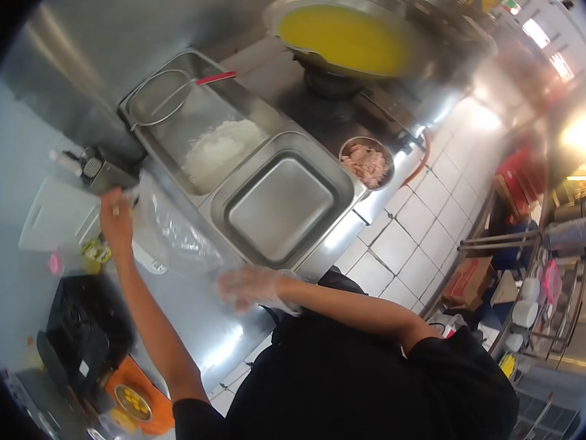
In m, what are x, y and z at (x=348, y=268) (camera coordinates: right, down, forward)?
(0.364, 0.320, 1.421)

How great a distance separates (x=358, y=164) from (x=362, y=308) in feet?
1.366

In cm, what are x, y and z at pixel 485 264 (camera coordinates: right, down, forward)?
(132.0, 31.6, 110.3)

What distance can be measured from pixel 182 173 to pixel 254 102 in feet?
1.016

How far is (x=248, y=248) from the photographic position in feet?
1.874

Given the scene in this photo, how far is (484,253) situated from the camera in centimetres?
118.8

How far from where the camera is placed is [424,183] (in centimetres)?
156.5

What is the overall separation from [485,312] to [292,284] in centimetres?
157.1

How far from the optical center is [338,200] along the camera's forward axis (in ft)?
2.005

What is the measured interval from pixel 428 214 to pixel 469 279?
2.016 feet

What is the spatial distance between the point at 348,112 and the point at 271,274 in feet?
2.080

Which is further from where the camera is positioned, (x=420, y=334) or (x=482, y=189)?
(x=482, y=189)

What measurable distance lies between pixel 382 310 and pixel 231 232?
40.4 cm

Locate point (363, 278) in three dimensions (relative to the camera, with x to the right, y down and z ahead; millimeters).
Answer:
(465, 395, 1418)

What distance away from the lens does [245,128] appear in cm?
65.7

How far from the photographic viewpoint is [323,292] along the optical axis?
1.221 feet

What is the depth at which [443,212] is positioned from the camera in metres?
1.529

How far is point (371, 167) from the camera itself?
1.971ft

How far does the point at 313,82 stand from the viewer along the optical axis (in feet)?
2.326
